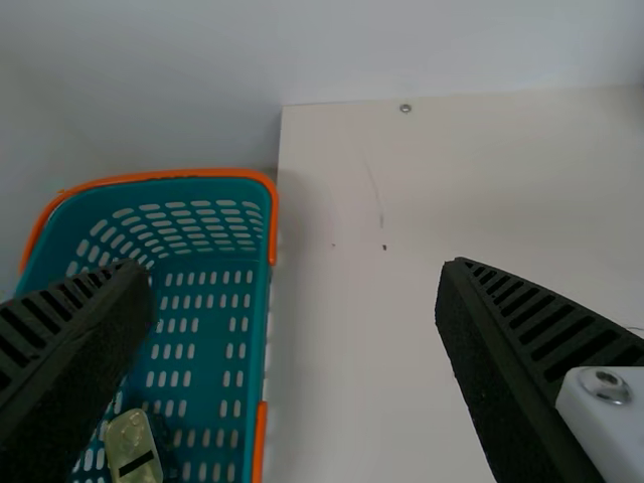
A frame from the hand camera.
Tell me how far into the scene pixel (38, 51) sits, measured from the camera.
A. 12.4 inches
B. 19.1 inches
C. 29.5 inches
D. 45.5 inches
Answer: B
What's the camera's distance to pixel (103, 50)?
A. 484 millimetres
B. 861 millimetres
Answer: A
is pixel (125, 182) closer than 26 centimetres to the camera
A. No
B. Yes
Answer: A
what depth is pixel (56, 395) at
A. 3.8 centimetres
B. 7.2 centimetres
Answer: B
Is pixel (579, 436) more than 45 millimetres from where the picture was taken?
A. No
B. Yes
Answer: B
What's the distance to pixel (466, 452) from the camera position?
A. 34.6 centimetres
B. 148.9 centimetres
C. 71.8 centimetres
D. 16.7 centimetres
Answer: A
